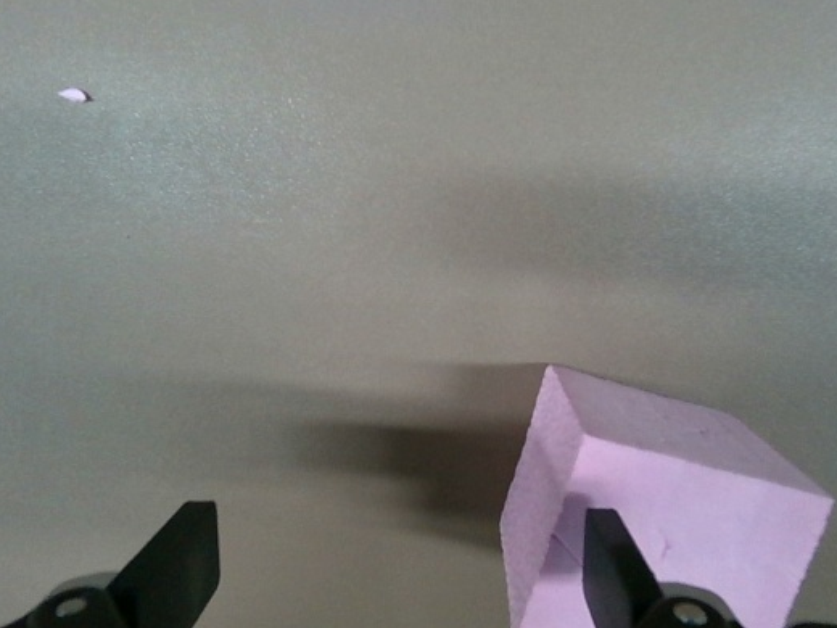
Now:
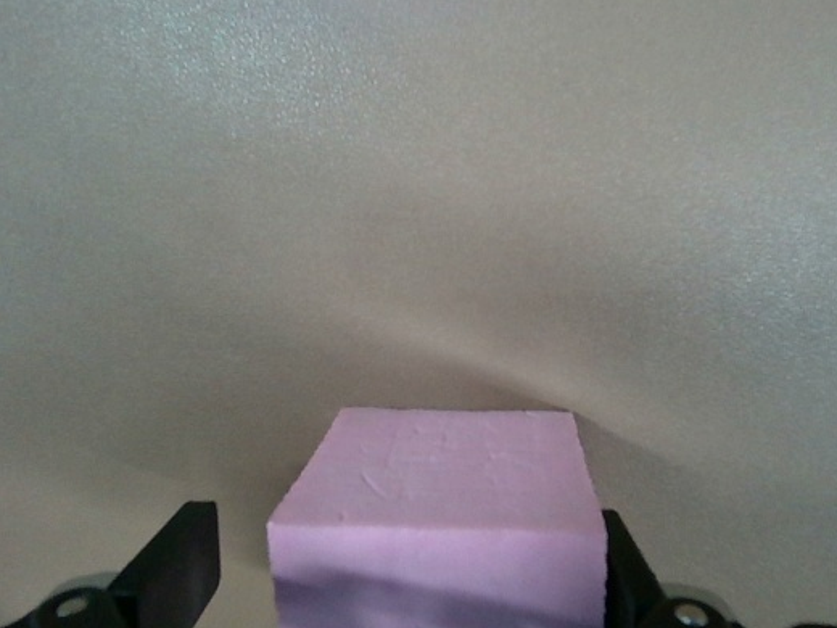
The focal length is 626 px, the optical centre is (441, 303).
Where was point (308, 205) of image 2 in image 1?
[408, 328]
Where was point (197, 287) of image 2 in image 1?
[334, 416]
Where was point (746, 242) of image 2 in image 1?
[755, 262]
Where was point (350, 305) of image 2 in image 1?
[460, 396]
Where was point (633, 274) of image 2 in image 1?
[676, 310]
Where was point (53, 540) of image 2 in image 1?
out of view
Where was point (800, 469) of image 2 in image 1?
out of view
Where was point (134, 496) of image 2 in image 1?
[320, 599]
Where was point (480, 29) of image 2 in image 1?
[509, 160]
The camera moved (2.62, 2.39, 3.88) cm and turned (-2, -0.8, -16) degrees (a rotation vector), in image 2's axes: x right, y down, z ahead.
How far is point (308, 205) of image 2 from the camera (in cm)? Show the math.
Same point in image 1: (408, 328)
Lens distortion: small
Without the rotation = (408, 328) rotated by (2, 0.8, 16) degrees = (414, 298)
Parallax in x = 414 - 308 = 106 px
Pixels from centre = 414 - 441 = -27 px
Depth = (focal length * move right - pixels from centre * move ahead) / parallax = (626 * 2.62 - (-27) * 3.88) / 106 = (1640.12 - (-104.76)) / 106 = 1744.88 / 106 = 16.5 cm
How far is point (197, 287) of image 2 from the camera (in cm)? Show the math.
Same point in image 1: (334, 416)
Lens distortion: small
Without the rotation = (334, 416) rotated by (2, 0.8, 16) degrees = (320, 361)
Parallax in x = 320 - 197 = 123 px
Pixels from centre = 320 - 441 = -121 px
Depth = (focal length * move right - pixels from centre * move ahead) / parallax = (626 * 2.62 - (-121) * 3.88) / 123 = (1640.12 - (-469.48)) / 123 = 2109.6 / 123 = 17.2 cm
